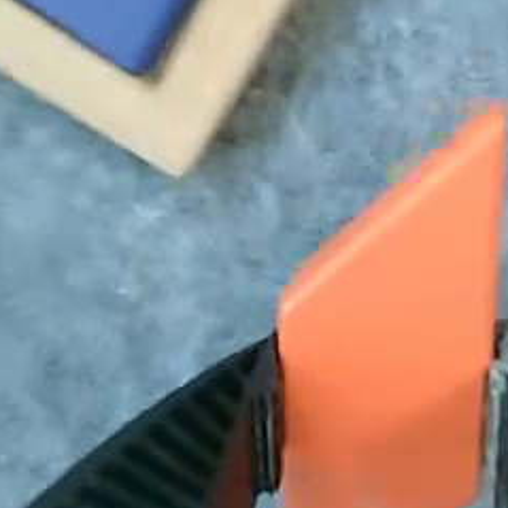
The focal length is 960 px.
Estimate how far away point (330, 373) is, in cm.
12.6
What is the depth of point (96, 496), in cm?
9.6
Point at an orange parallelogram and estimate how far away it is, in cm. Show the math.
Location: (387, 317)
Edges: (281, 357), (487, 368)
Apparent span = √((487 - 281)² + (368 - 357)²) = 206 px
Actual span ≈ 2.7 cm
Depth = focal length × actual span / apparent span = 960 × 2.7 / 206 = 12.6 cm
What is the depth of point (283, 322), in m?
0.12
